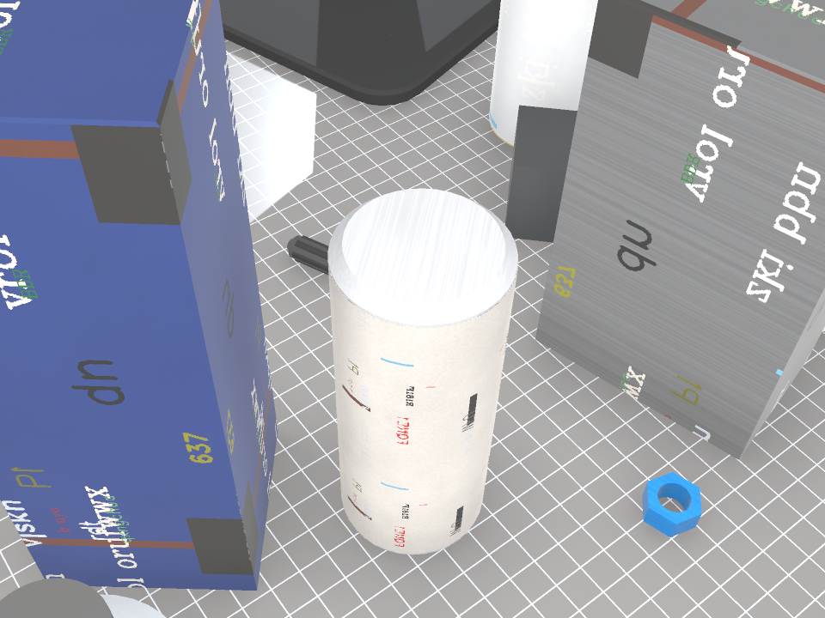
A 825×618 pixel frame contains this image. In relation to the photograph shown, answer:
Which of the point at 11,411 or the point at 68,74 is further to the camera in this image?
the point at 11,411

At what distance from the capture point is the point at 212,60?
0.24 meters

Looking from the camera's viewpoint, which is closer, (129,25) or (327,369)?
(129,25)

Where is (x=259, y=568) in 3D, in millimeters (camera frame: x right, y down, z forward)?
(-54, 92, 346)

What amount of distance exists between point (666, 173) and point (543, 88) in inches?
6.35

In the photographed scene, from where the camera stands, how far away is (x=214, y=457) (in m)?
0.28

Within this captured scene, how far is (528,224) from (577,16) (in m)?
0.10

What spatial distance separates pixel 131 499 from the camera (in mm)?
298

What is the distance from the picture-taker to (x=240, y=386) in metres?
0.29

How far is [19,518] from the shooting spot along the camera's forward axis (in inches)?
12.10

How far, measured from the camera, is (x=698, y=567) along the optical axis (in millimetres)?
354

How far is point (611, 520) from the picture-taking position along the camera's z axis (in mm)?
366

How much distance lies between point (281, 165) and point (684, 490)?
0.834ft

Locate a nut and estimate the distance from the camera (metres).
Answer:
[677, 493], 0.369 metres

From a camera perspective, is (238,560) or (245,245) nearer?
(245,245)

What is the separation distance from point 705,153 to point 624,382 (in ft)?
0.40

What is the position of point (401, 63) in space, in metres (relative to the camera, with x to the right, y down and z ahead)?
(-0.006, -0.135, 0.540)

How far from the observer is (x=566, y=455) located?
38.4 cm
